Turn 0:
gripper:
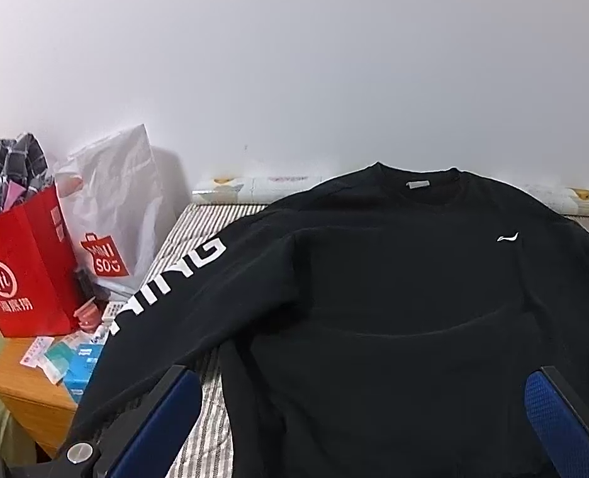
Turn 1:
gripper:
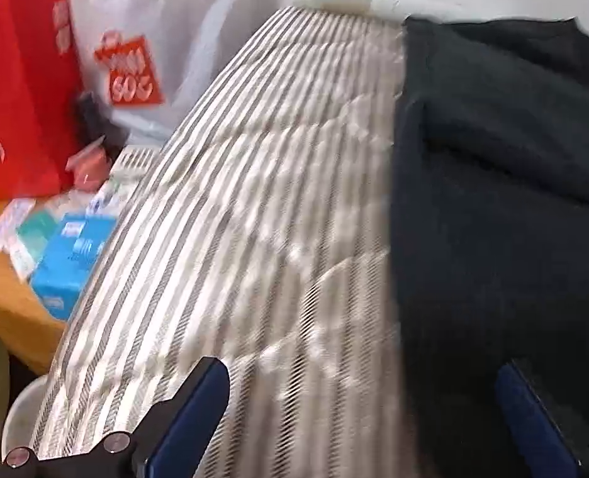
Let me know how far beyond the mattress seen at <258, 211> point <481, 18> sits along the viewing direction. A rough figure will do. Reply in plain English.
Relative to the mattress seen at <258, 211>, point <481, 18> is further back by 17 cm.

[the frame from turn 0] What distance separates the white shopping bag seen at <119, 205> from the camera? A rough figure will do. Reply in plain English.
The white shopping bag seen at <119, 205> has a depth from the camera of 65 cm.

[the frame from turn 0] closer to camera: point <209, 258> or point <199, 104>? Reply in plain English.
Of point <209, 258> and point <199, 104>, the one in front from the camera's view is point <209, 258>.

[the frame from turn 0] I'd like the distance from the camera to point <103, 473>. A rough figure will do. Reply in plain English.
Seen from the camera, point <103, 473> lies at a depth of 6 cm.

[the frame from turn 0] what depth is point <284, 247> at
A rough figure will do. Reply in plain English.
From where the picture was taken, point <284, 247> is about 49 cm away.

